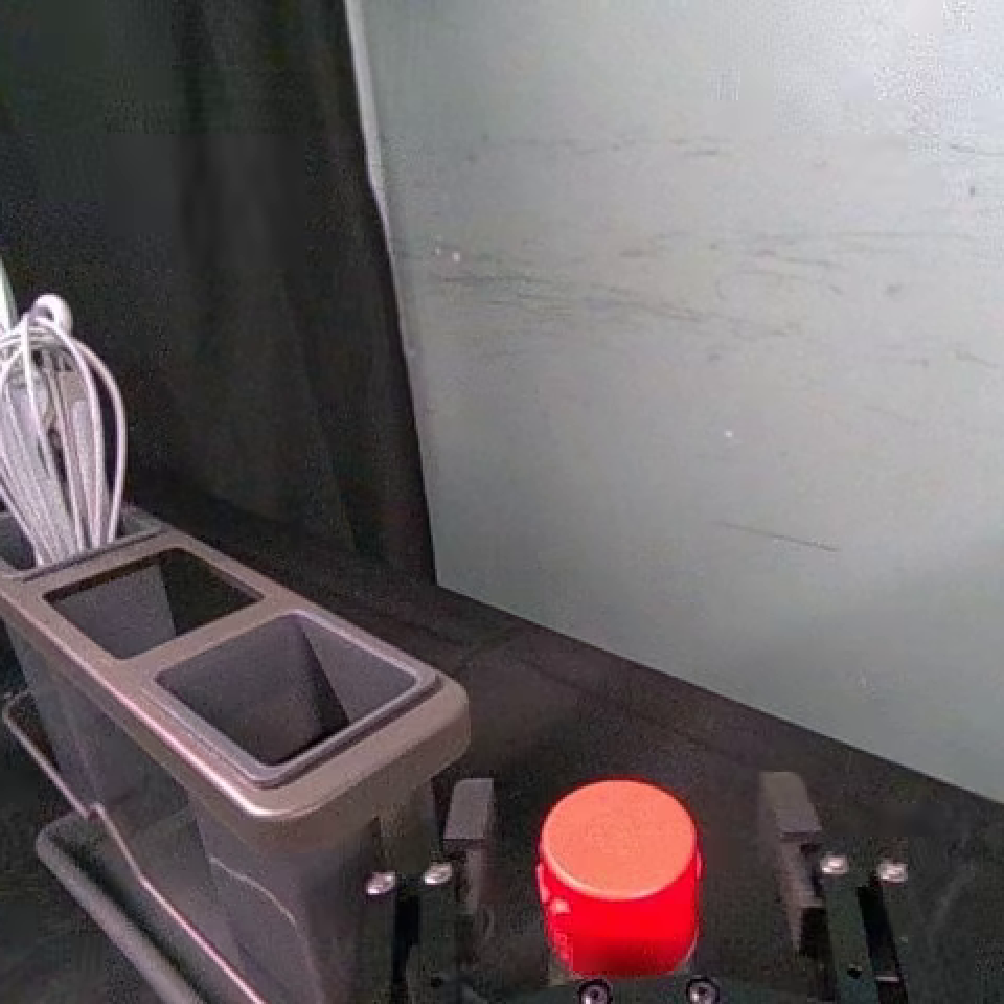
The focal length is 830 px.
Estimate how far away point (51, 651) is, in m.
0.24
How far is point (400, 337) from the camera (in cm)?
92.7
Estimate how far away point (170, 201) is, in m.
0.80
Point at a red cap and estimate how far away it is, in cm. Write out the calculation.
Location: (622, 866)
Endpoints: (538, 878), (697, 878)
Span in the image = 697 - 538 = 159 px
Real span ≈ 2.8 cm
Depth = focal length · real span / span in the image = 830 · 2.8 / 159 = 14.6 cm
